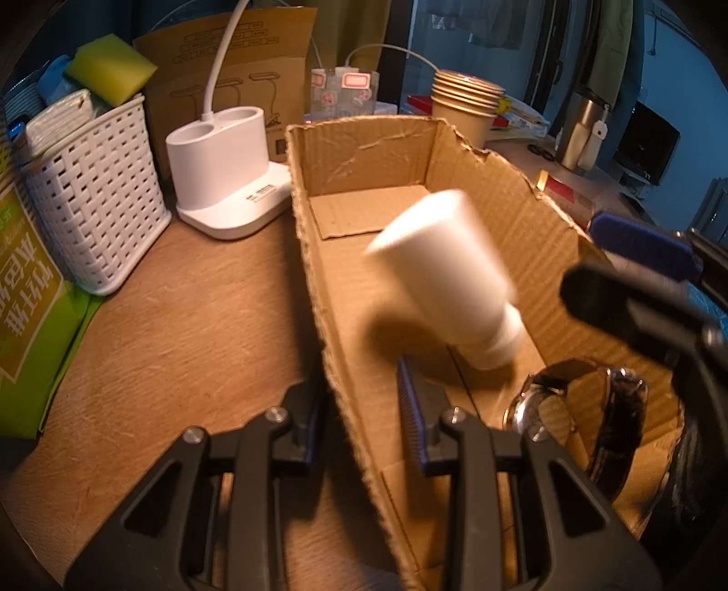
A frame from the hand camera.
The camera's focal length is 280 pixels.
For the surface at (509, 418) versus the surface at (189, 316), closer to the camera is the surface at (509, 418).
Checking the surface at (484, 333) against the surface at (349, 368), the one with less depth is the surface at (484, 333).
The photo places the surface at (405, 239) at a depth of 91 mm.
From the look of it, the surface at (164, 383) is 114 mm from the camera.
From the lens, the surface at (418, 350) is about 138 mm away.
